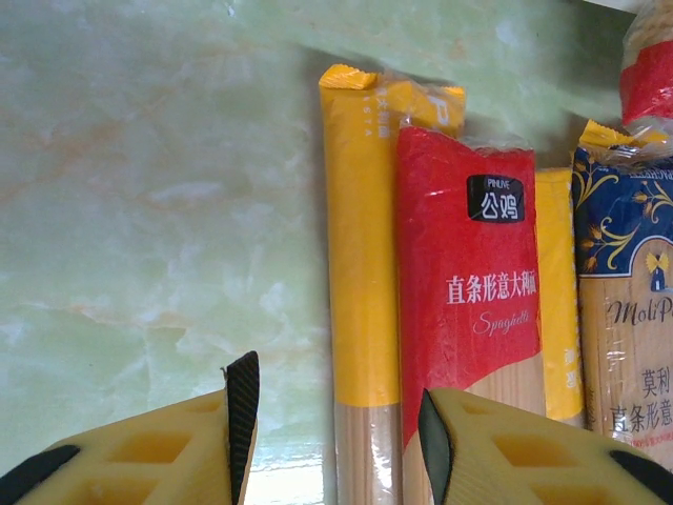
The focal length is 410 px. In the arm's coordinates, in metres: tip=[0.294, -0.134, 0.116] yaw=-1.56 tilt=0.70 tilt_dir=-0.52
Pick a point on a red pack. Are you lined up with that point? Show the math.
Red pack: at (463, 296)
Going straight down, the gripper lands at: (252, 332)
Offset right in the picture ~ 0.077 m
Offset up in the picture ~ 0.018 m
Picture right, in the arm's axes = (cos(yaw), sin(yaw)) = (cos(-1.56), sin(-1.56)) = (0.011, -1.000)
Picture up, in the arm's axes = (-sin(yaw), cos(yaw)) = (1.000, 0.011)
Move = offset right * picture right + offset up * picture up = 0.077 * (0.011, -1.000) + 0.018 * (1.000, 0.011) = (0.019, -0.077) m
Goal = tip + move = (0.294, -0.134) + (0.019, -0.077) = (0.313, -0.211) m
Length of the move = sqrt(0.019**2 + (-0.077)**2) = 0.079 m
Lined up (within 0.02 m)? 0.079 >= 0.02, so no
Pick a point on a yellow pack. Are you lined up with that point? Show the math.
Yellow pack: at (363, 264)
Going straight down, the gripper lands at: (252, 332)
Offset right in the picture ~ 0.043 m
Offset up in the picture ~ 0.032 m
Picture right, in the arm's axes = (cos(yaw), sin(yaw)) = (cos(-1.56), sin(-1.56)) = (0.011, -1.000)
Picture up, in the arm's axes = (-sin(yaw), cos(yaw)) = (1.000, 0.011)
Move = offset right * picture right + offset up * picture up = 0.043 * (0.011, -1.000) + 0.032 * (1.000, 0.011) = (0.032, -0.043) m
Goal = tip + move = (0.294, -0.134) + (0.032, -0.043) = (0.326, -0.177) m
Length of the move = sqrt(0.032**2 + (-0.043)**2) = 0.054 m
Lined up (within 0.02 m)? 0.054 >= 0.02, so no
